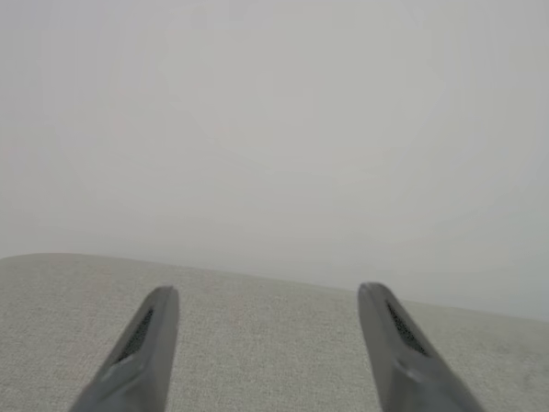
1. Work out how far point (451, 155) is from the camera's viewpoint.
roughly 643 mm
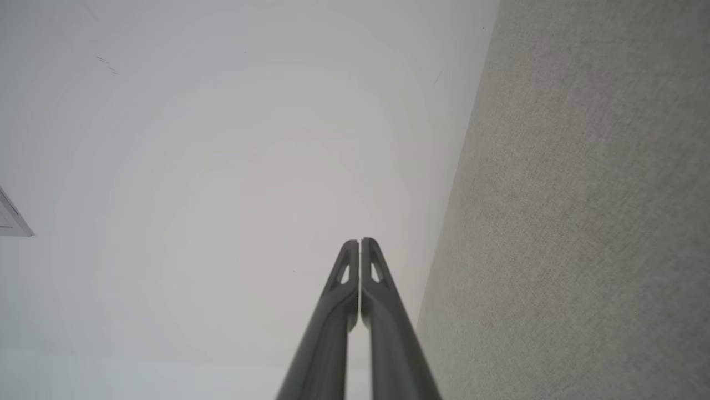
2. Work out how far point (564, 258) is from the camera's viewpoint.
roughly 175 mm
